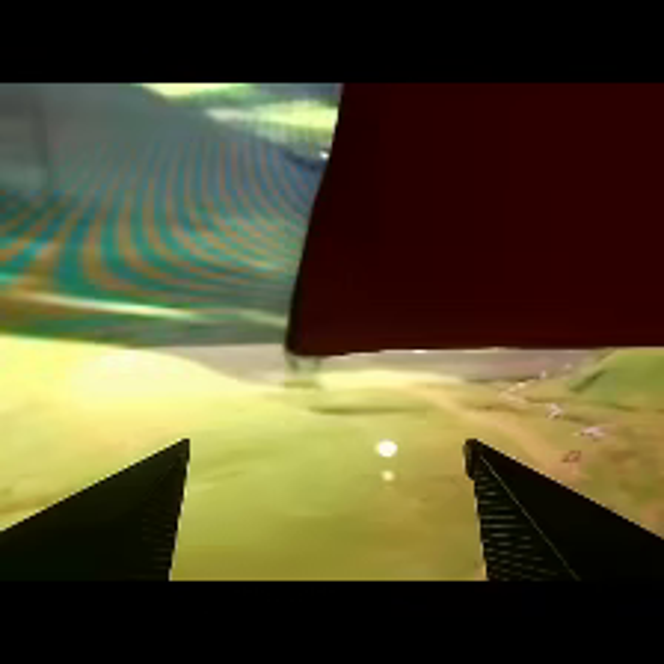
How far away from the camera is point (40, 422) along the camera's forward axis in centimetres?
21.4

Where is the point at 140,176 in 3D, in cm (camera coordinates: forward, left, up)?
(19.8, 4.7, 4.7)

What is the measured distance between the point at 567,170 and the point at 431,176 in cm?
5.5

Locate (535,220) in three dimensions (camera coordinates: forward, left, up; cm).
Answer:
(24.9, -7.9, 4.3)

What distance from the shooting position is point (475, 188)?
0.775 feet

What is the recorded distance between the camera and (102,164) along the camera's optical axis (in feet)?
0.636

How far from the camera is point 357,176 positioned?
220 millimetres

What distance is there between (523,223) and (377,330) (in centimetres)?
6.4

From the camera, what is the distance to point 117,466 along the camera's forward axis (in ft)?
0.747

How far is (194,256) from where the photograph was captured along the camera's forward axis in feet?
0.693

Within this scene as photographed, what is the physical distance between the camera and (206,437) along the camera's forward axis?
23.5 cm

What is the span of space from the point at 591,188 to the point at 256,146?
0.125 metres

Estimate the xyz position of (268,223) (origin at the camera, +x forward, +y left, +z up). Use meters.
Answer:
(0.215, 0.013, 0.036)

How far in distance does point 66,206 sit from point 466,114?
0.125m

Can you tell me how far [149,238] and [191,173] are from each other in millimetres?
22

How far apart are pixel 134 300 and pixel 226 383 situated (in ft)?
0.135

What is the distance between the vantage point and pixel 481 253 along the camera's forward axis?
9.68 inches

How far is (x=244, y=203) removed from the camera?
210mm
